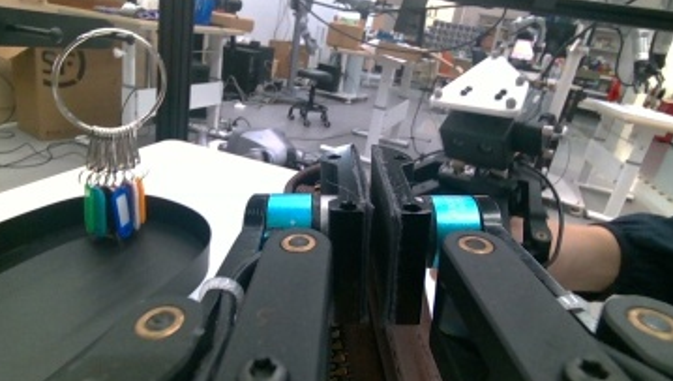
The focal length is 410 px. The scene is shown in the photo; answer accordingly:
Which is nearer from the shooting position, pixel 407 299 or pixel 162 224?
pixel 407 299

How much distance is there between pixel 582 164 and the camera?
141.46 inches

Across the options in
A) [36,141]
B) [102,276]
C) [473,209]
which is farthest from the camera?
[36,141]

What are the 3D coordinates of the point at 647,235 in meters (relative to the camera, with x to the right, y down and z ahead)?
(0.259, 0.037, 0.342)

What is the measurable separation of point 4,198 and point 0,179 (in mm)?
1700

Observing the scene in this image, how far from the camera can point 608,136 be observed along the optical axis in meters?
3.39

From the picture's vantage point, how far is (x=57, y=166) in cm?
194.9

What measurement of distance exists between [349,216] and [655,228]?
37.9 centimetres

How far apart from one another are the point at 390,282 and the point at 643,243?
0.35 m

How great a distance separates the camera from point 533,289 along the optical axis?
0.06 meters

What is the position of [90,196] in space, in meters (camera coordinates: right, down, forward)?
(-0.212, 0.005, 0.346)

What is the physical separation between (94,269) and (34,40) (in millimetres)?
179

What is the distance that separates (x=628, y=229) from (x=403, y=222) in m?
0.35

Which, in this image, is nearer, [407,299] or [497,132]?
[407,299]

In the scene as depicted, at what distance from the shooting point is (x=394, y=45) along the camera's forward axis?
2616 mm

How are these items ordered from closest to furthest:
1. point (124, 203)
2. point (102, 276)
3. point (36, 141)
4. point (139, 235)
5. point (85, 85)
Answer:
point (102, 276), point (124, 203), point (139, 235), point (36, 141), point (85, 85)

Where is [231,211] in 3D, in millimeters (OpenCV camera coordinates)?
(-122, 24, 472)

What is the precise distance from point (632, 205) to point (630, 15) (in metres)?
3.12

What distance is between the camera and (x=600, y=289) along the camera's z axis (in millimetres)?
345

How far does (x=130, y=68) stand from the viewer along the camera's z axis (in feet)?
6.82

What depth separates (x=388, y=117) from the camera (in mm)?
2927

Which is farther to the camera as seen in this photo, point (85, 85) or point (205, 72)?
point (205, 72)

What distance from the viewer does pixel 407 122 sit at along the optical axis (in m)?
3.57
